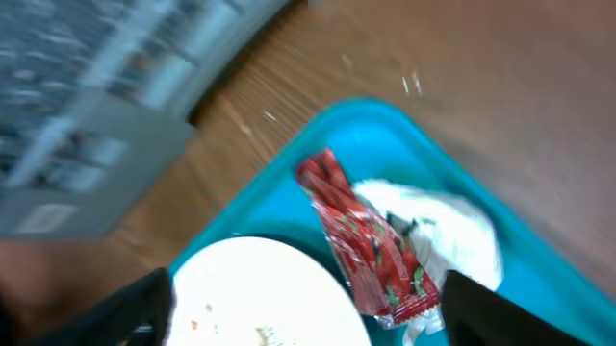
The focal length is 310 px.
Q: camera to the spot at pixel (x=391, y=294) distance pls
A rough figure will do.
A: approximately 0.19 m
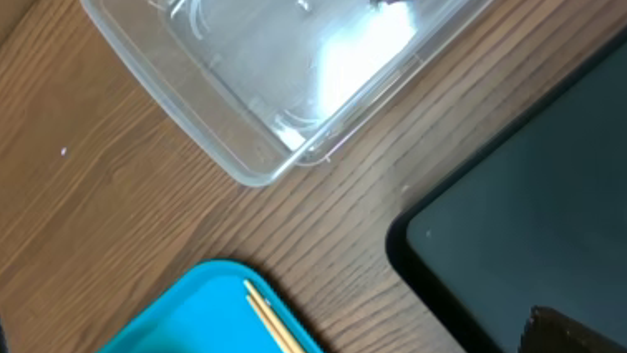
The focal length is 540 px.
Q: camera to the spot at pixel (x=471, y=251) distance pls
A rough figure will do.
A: approximately 0.39 m
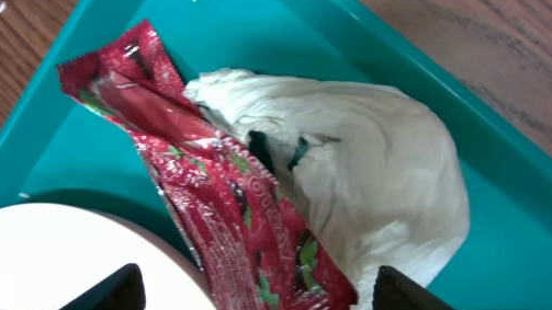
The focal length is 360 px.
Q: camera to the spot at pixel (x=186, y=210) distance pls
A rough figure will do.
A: approximately 0.14 m
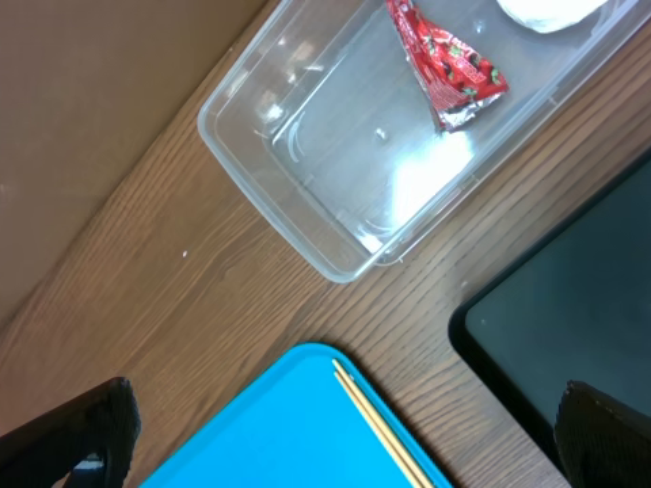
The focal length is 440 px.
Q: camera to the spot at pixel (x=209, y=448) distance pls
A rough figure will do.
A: approximately 0.49 m
